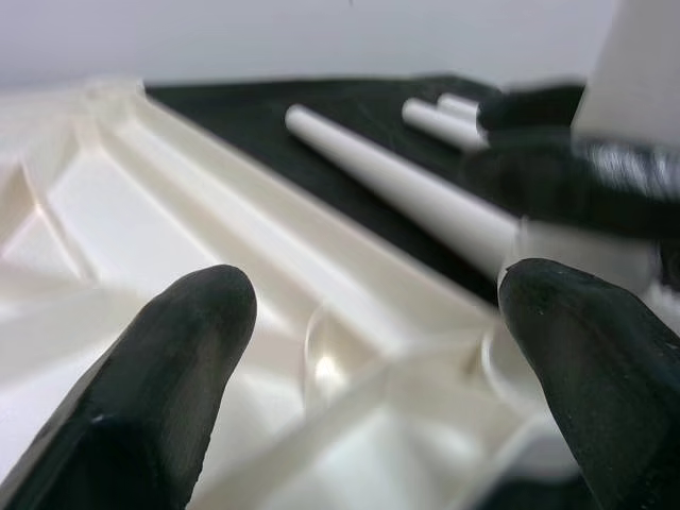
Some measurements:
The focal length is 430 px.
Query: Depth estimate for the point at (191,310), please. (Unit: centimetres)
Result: It's roughly 7.3 cm from the lens.
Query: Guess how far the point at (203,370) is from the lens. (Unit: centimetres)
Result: 7.2 cm.
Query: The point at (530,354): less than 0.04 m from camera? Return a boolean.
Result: False
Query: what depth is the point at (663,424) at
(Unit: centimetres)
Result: It's about 5.6 cm away.
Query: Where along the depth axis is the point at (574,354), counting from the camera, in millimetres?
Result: Estimated at 74 mm.
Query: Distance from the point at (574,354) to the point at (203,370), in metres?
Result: Around 0.062 m, point to point.
